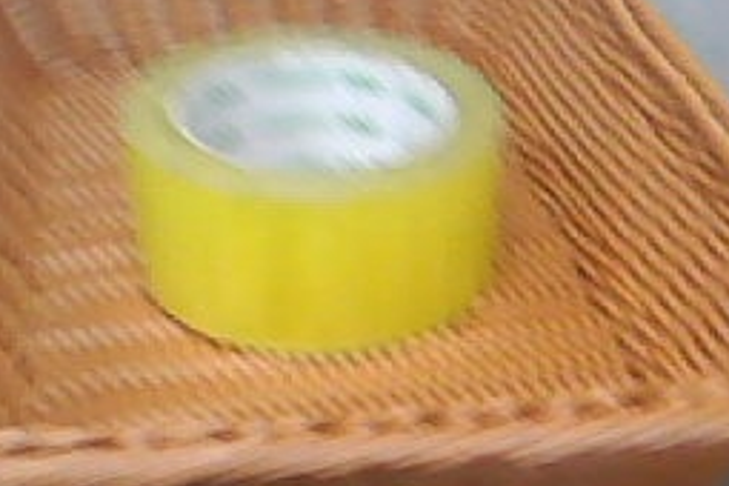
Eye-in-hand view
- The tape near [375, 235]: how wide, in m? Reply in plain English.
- The width of the tape near [375, 235] is 0.102 metres.
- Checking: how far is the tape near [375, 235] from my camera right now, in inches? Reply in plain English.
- Measured from the camera, the tape near [375, 235] is 14.7 inches away.
